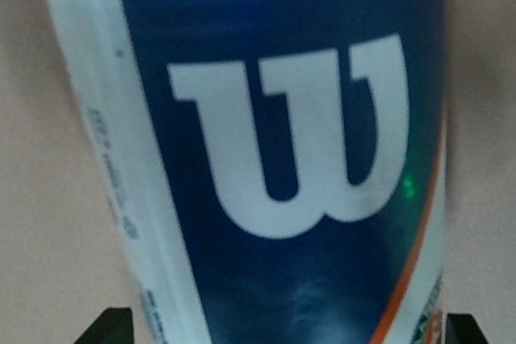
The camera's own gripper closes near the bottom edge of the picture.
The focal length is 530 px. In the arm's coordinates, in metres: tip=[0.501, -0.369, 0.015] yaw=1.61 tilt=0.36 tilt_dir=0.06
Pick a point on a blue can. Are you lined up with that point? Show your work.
Blue can: pixel (279, 205)
Going straight down, the gripper lands at: (293, 286)
Error right in the picture ~ 0.004 m
Error up in the picture ~ 0.081 m
Picture right, in the arm's axes = (cos(yaw), sin(yaw)) = (cos(1.61), sin(1.61)) = (-0.039, 0.999)
Picture up, in the arm's axes = (-sin(yaw), cos(yaw)) = (-0.999, -0.039)
Move = error right * picture right + error up * picture up = 0.004 * (-0.039, 0.999) + 0.081 * (-0.999, -0.039) = (-0.081, 0.001) m
Goal = tip + move = (0.501, -0.369) + (-0.081, 0.001) = (0.420, -0.368) m
Distance to move = sqrt((-0.081)**2 + 0.001**2) = 0.081 m
Lined up (within 0.02 m)? 0.081 >= 0.02, so no
